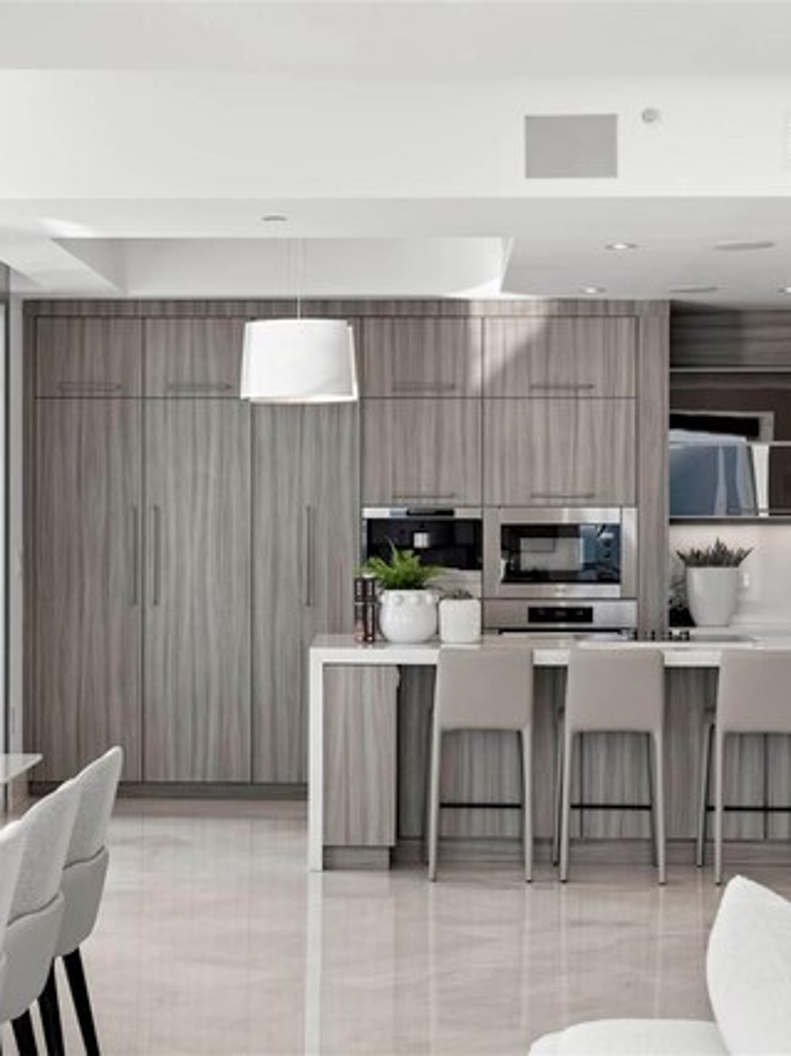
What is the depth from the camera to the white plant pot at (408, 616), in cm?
760.9
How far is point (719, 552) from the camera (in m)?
9.500
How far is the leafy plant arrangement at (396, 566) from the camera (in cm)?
766.4
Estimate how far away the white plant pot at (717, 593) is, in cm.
944.5
